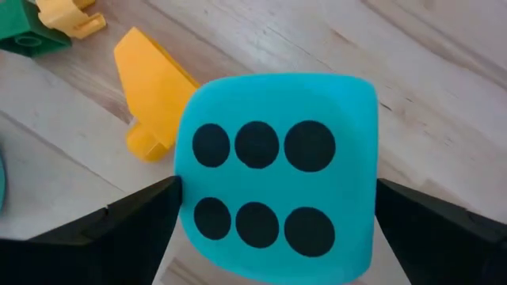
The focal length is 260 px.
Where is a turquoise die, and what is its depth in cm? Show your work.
Location: (273, 177)
Edge pixels: (181, 178), (376, 178)
Size in pixels = 376 - 181 = 195 px
True size ≈ 7.4 cm
Distance = focal length × true size / size in pixels = 260 × 7.4 / 195 = 9.9 cm
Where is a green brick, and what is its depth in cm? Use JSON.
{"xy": [27, 36], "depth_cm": 15.5}
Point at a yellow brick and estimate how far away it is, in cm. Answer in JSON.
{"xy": [154, 87], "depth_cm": 14.6}
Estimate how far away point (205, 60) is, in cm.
17.5
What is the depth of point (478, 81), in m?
0.171
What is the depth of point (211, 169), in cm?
10.3
